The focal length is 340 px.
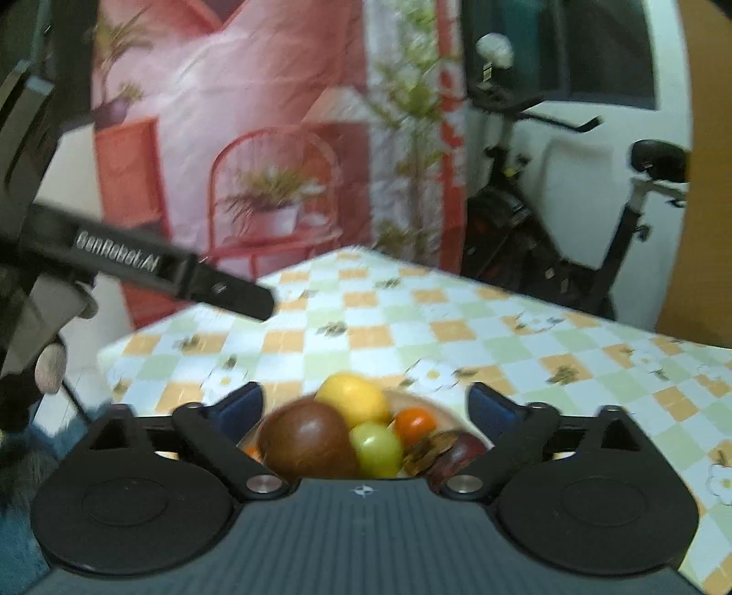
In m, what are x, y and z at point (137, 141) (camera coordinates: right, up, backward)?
(-0.600, 0.436, -0.685)

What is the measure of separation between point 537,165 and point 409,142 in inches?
24.15

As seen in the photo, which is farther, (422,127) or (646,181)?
(422,127)

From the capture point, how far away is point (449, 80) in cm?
97.1

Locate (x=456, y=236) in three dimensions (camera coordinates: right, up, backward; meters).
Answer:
(0.347, 0.258, -1.238)

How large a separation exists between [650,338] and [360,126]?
3.036 ft

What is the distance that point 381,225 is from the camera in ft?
3.621

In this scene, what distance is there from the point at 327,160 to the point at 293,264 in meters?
0.332

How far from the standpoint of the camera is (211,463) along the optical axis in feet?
0.207

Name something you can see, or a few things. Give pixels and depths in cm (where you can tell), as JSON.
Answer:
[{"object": "bowl", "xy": [414, 403], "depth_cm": 27.8}, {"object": "lemon", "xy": [352, 397], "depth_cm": 24.4}, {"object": "dark brown fruit", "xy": [306, 441], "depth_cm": 15.0}, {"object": "purple fruit", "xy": [462, 449]}, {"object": "green fruit", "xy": [375, 441], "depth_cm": 20.6}]

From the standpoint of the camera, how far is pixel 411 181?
3.546 feet

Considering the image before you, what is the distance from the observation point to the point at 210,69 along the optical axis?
691 mm

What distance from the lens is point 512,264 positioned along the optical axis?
1164 mm

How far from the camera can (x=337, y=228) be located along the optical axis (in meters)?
1.046

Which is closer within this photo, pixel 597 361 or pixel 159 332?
pixel 597 361

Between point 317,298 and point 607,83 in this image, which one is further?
point 607,83

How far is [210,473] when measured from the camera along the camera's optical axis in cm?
5.8

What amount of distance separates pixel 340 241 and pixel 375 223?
13.3cm
